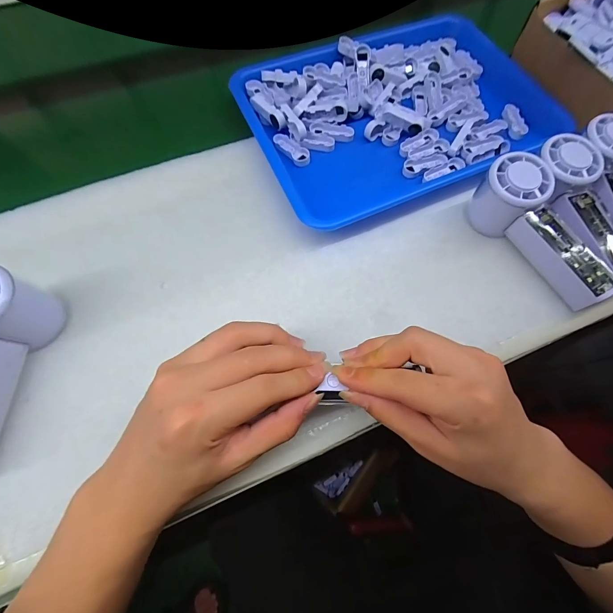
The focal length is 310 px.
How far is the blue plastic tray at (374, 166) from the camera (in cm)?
36.7
